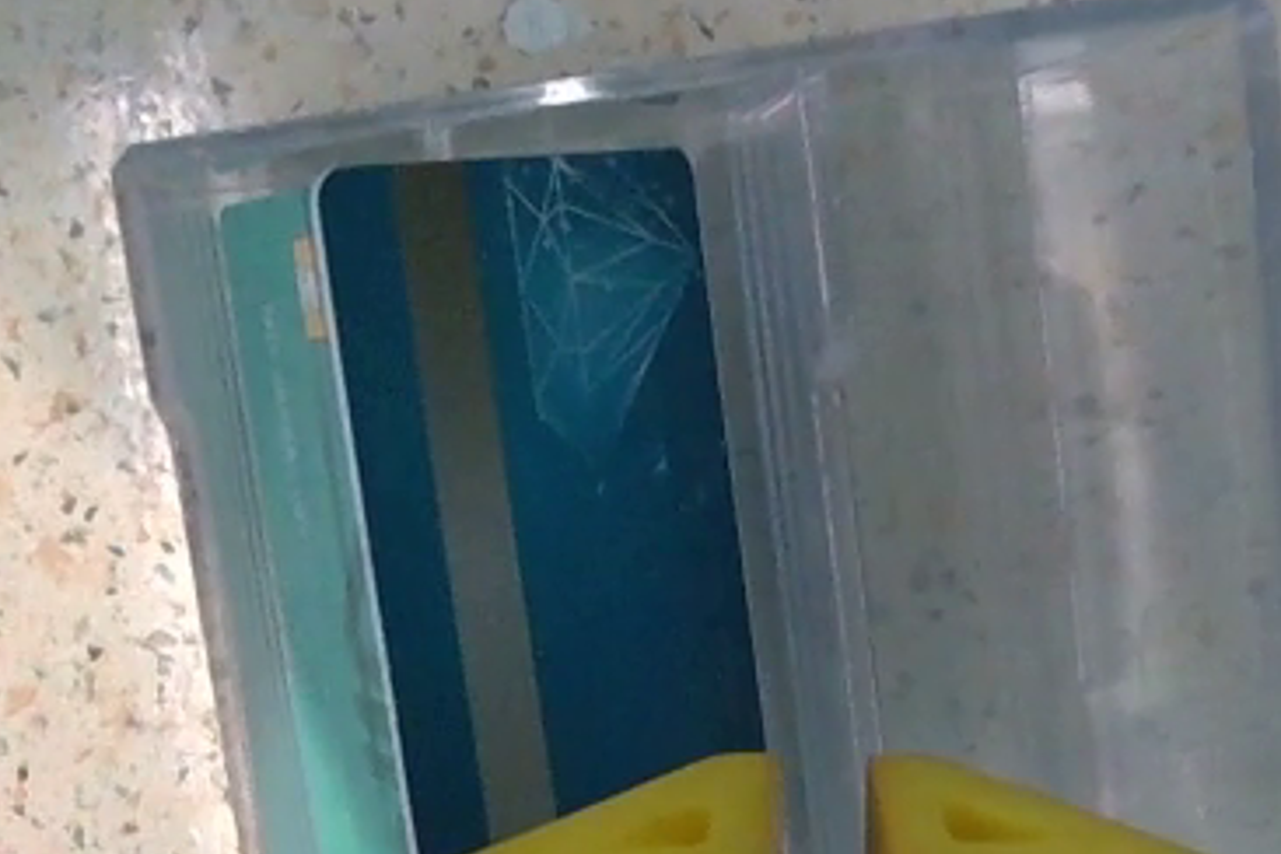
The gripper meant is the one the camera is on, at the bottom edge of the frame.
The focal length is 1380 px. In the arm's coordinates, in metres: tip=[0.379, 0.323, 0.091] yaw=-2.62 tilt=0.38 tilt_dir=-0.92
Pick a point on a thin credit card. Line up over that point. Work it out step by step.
Thin credit card: pixel (523, 320)
Where the gripper would land: (853, 546)
Offset right in the picture ≈ -0.030 m
Offset up in the picture ≈ 0.031 m
Picture right, in the arm's axes = (cos(yaw), sin(yaw)) = (cos(-2.62), sin(-2.62)) = (-0.867, -0.498)
Picture up, in the arm's axes = (-sin(yaw), cos(yaw)) = (0.498, -0.867)
Move = offset right * picture right + offset up * picture up = -0.030 * (-0.867, -0.498) + 0.031 * (0.498, -0.867) = (0.041, -0.012) m
New position = tip + move = (0.379, 0.323) + (0.041, -0.012) = (0.420, 0.311) m
Length of the move = sqrt(0.041^2 + (-0.012)^2) = 0.043 m
Already lined up (within 0.02 m)? 0.043 >= 0.02, so no
